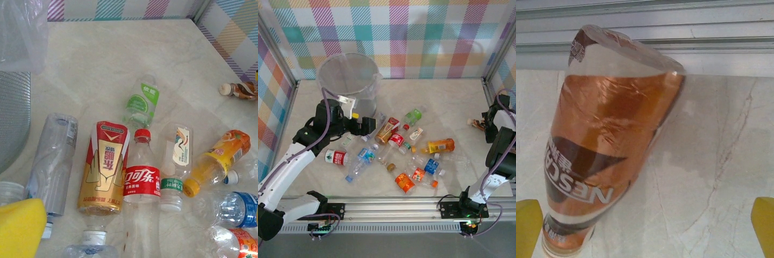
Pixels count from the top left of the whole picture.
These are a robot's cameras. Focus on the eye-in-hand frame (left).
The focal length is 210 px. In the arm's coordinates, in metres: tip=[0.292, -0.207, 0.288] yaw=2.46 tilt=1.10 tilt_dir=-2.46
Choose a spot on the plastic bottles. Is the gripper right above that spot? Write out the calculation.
Plastic bottles: at (176, 153)
Going straight down, the gripper lands at: (83, 251)
Offset right in the image ≈ 0.136 m
Offset up in the image ≈ 0.155 m
Image right, in the arm's axes = (cos(yaw), sin(yaw)) = (cos(2.46), sin(2.46)) = (-0.777, 0.630)
Image up, in the arm's axes = (-sin(yaw), cos(yaw)) = (-0.630, -0.777)
Move = offset right * image right + offset up * image up = 0.136 * (-0.777, 0.630) + 0.155 * (-0.630, -0.777) = (-0.203, -0.035) m
New position = tip + move = (0.292, -0.207) + (-0.203, -0.035) = (0.089, -0.242) m
Length of the move = sqrt((-0.203)^2 + (-0.035)^2) = 0.206 m
Lined up (within 0.02 m)? 0.206 >= 0.02, so no
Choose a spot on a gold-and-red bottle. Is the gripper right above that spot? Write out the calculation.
Gold-and-red bottle: at (104, 166)
Going straight down, the gripper lands at: (83, 251)
Offset right in the image ≈ 0.011 m
Offset up in the image ≈ 0.107 m
Image right, in the arm's axes = (cos(yaw), sin(yaw)) = (cos(2.46), sin(2.46)) = (-0.777, 0.630)
Image up, in the arm's axes = (-sin(yaw), cos(yaw)) = (-0.630, -0.777)
Move = offset right * image right + offset up * image up = 0.011 * (-0.777, 0.630) + 0.107 * (-0.630, -0.777) = (-0.076, -0.076) m
New position = tip + move = (0.292, -0.207) + (-0.076, -0.076) = (0.216, -0.283) m
Length of the move = sqrt((-0.076)^2 + (-0.076)^2) = 0.107 m
Lined up (within 0.02 m)? 0.107 >= 0.02, so no
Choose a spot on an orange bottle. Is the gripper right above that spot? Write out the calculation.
Orange bottle: at (216, 161)
Going straight down, the gripper lands at: (83, 251)
Offset right in the image ≈ 0.223 m
Offset up in the image ≈ 0.154 m
Image right, in the arm's axes = (cos(yaw), sin(yaw)) = (cos(2.46), sin(2.46)) = (-0.777, 0.630)
Image up, in the arm's axes = (-sin(yaw), cos(yaw)) = (-0.630, -0.777)
Move = offset right * image right + offset up * image up = 0.223 * (-0.777, 0.630) + 0.154 * (-0.630, -0.777) = (-0.270, 0.021) m
New position = tip + move = (0.292, -0.207) + (-0.270, 0.021) = (0.022, -0.186) m
Length of the move = sqrt((-0.270)^2 + 0.021^2) = 0.271 m
Lined up (within 0.02 m)? 0.271 >= 0.02, so no
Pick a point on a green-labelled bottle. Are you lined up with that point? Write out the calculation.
Green-labelled bottle: at (142, 102)
Going straight down, the gripper lands at: (83, 251)
Offset right in the image ≈ 0.069 m
Offset up in the image ≈ 0.252 m
Image right, in the arm's axes = (cos(yaw), sin(yaw)) = (cos(2.46), sin(2.46)) = (-0.777, 0.630)
Image up, in the arm's axes = (-sin(yaw), cos(yaw)) = (-0.630, -0.777)
Move = offset right * image right + offset up * image up = 0.069 * (-0.777, 0.630) + 0.252 * (-0.630, -0.777) = (-0.212, -0.152) m
New position = tip + move = (0.292, -0.207) + (-0.212, -0.152) = (0.080, -0.359) m
Length of the move = sqrt((-0.212)^2 + (-0.152)^2) = 0.261 m
Lined up (within 0.02 m)? 0.261 >= 0.02, so no
